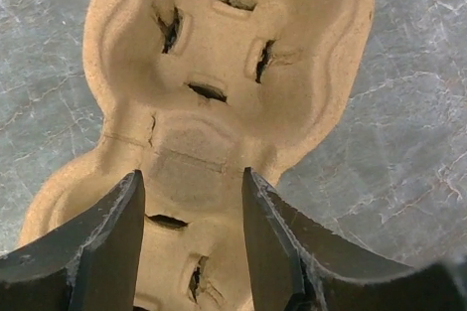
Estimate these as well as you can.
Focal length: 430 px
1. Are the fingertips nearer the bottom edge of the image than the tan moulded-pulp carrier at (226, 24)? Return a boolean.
true
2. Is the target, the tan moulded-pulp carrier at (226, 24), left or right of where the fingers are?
right
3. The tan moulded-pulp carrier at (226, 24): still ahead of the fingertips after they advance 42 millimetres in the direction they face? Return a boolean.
true
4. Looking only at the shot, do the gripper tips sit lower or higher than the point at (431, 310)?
higher
